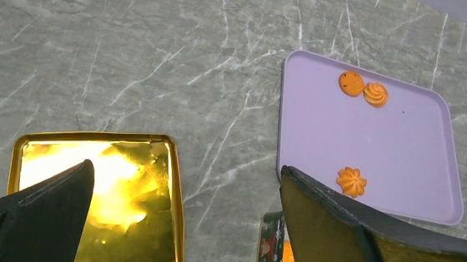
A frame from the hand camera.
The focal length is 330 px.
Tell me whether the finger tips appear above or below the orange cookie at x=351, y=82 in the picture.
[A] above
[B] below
B
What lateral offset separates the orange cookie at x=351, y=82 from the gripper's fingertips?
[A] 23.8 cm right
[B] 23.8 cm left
A
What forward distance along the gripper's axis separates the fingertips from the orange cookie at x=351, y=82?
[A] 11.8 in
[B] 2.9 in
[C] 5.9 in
A
